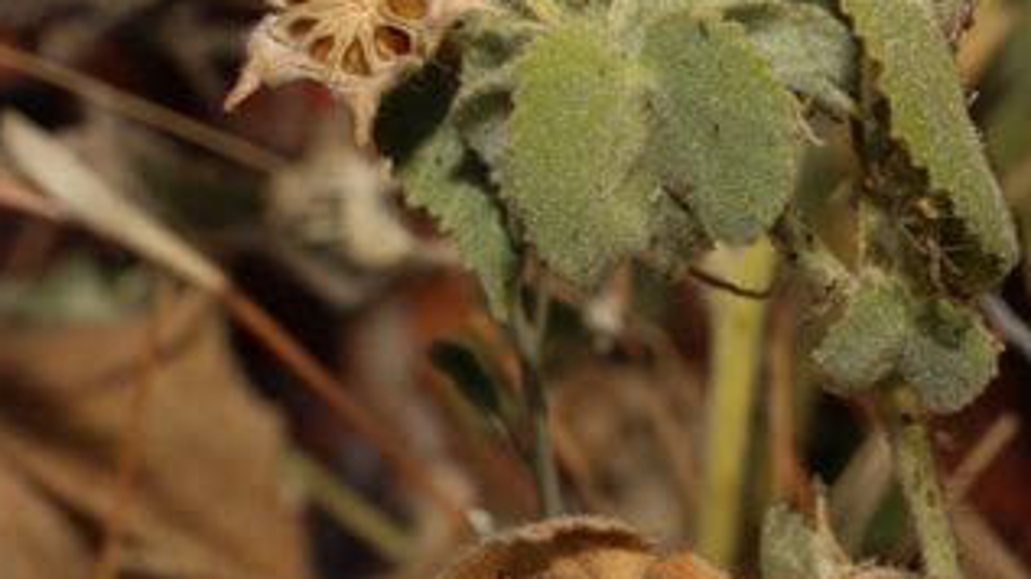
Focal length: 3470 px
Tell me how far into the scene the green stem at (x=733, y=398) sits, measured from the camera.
20.7 centimeters
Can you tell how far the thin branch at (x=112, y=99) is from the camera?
24.2 centimeters
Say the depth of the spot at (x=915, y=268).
16.4 centimeters
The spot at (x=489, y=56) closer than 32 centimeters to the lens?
Yep
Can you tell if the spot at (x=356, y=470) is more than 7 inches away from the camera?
Yep
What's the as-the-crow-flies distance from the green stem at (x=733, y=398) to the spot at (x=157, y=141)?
7.2 centimeters
